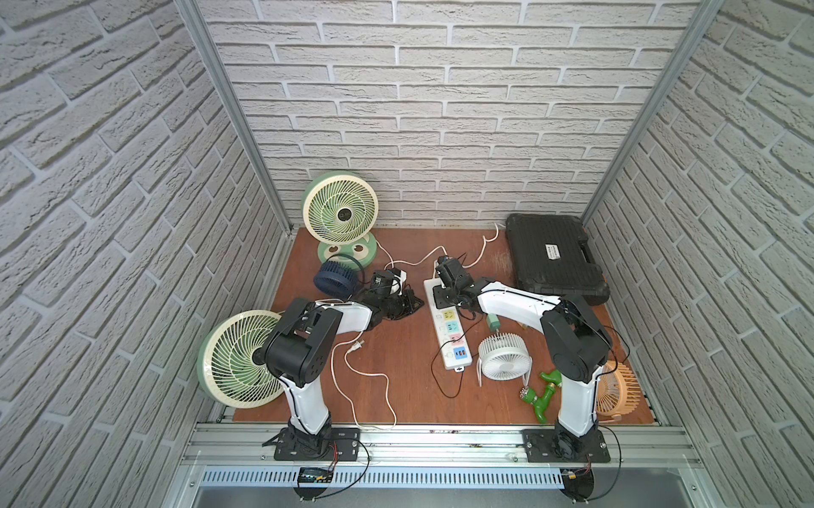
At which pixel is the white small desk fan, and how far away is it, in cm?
(503, 356), 77.1 cm
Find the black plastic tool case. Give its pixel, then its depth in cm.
(552, 256), 104.5 cm
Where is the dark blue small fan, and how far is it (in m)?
(339, 272), 1.042 m
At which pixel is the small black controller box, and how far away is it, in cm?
(306, 474), 73.4 cm
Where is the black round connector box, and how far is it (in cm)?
(578, 483), 71.3 cm
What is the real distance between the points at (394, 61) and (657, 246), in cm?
88.2
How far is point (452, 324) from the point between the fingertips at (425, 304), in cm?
10.2
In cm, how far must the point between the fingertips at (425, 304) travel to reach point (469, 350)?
18.7
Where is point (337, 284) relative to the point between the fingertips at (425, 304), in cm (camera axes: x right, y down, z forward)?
-26.8, -6.4, -1.4
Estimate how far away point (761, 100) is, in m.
0.599
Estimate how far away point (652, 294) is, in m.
0.884
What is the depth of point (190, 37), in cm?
73.5
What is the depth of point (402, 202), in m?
1.169
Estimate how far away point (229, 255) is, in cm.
90.0
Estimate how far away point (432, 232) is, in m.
1.226
